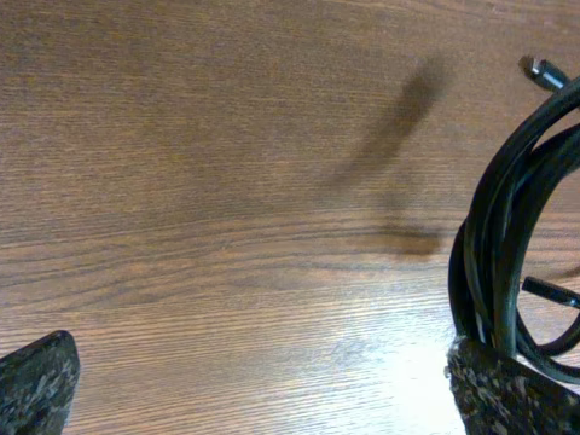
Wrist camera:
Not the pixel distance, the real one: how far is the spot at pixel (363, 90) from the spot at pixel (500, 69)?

4.3 inches

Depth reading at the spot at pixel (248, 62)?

8.6 inches

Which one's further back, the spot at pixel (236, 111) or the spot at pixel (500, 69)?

the spot at pixel (500, 69)

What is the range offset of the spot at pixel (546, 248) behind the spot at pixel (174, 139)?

3.2 inches

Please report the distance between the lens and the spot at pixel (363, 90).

9.5 inches

